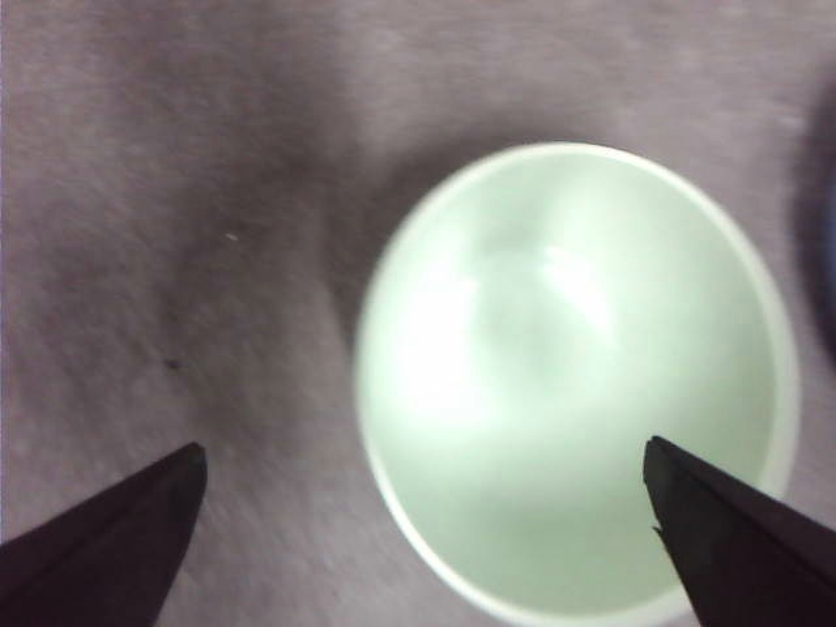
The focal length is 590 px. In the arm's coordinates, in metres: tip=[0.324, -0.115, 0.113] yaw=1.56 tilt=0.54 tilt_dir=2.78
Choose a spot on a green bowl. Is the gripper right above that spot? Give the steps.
Green bowl: pixel (567, 307)
Where the gripper would land: (400, 442)
Error right in the picture ~ 0.071 m
Error up in the picture ~ 0.046 m
Picture right, in the arm's axes = (cos(yaw), sin(yaw)) = (cos(1.56), sin(1.56)) = (0.011, 1.000)
Picture up, in the arm's axes = (-sin(yaw), cos(yaw)) = (-1.000, 0.011)
Move = error right * picture right + error up * picture up = 0.071 * (0.011, 1.000) + 0.046 * (-1.000, 0.011) = (-0.045, 0.072) m
Goal = tip + move = (0.324, -0.115) + (-0.045, 0.072) = (0.279, -0.043) m
Distance to move = sqrt((-0.045)**2 + 0.072**2) = 0.085 m
Lined up (within 0.02 m)? 0.085 >= 0.02, so no
